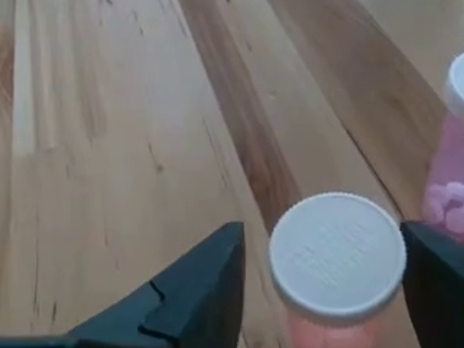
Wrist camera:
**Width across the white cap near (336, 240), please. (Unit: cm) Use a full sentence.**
The real-world width of the white cap near (336, 240) is close to 2.5 cm.

